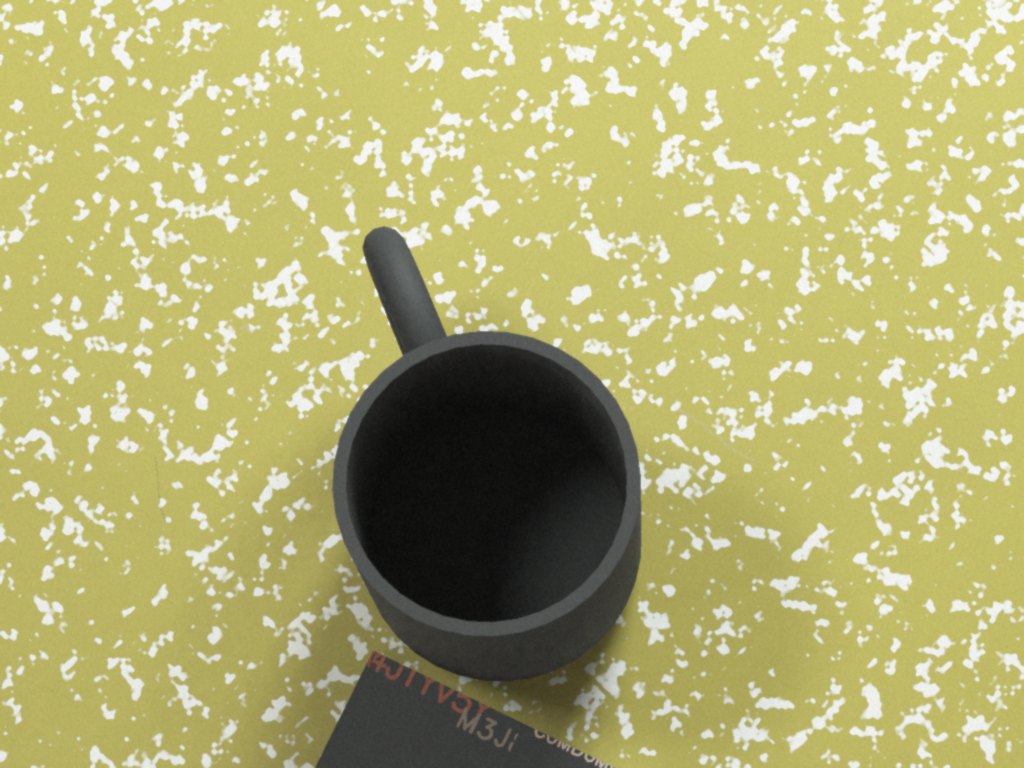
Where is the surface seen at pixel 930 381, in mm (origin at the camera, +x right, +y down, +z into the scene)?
(101, -1, 1038)

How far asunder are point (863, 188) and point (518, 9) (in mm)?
95

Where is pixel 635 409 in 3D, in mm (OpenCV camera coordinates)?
(30, 6, 1039)

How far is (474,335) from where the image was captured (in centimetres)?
94.9

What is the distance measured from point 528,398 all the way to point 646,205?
0.066 m

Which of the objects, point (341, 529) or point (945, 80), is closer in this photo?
point (341, 529)

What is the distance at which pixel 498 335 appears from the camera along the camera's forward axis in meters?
0.949

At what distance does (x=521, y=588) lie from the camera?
3.375 ft

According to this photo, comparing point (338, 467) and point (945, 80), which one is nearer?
point (338, 467)

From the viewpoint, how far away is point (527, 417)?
103.6cm

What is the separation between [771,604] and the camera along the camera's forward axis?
1030 millimetres

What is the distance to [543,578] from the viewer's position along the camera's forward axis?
3.376 feet

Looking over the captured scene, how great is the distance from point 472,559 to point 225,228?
0.102 meters

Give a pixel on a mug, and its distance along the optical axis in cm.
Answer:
(486, 490), 103.3 cm

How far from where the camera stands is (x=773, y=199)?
104.7 centimetres

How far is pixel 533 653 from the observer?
98.2 cm
